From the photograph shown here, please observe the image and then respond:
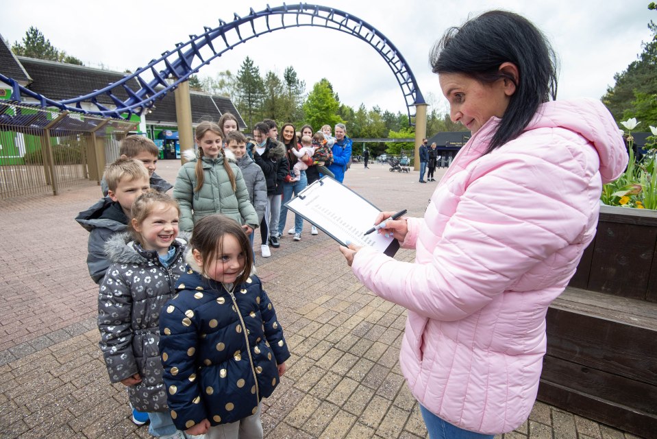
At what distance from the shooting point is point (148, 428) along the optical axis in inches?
89.4

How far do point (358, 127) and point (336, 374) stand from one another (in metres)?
61.0

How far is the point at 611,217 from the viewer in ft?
8.11

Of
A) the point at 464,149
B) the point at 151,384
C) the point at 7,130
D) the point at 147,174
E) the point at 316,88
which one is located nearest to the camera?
the point at 464,149

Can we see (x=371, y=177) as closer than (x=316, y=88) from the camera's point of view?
Yes

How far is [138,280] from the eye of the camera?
1915 mm

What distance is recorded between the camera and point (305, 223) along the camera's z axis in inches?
322

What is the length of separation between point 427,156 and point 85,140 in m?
15.1

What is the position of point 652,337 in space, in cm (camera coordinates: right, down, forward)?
(187, 68, 209)

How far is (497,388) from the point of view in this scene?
1.13 metres

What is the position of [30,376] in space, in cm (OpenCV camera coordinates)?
(-226, 119, 275)

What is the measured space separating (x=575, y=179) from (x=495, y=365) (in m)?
0.59

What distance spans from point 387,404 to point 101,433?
5.98 ft

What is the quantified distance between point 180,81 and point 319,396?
17.1 m

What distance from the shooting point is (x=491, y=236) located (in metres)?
0.93

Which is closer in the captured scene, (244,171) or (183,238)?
(183,238)

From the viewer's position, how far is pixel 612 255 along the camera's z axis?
2.54 metres

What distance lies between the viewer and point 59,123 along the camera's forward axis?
40.0ft

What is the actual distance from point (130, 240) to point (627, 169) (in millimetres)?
4727

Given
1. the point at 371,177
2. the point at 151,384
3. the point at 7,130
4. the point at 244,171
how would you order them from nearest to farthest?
the point at 151,384 < the point at 244,171 < the point at 7,130 < the point at 371,177

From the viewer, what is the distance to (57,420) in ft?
7.61

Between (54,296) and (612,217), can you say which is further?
(54,296)

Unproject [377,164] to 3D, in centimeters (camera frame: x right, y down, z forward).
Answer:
(521, -583, 3888)
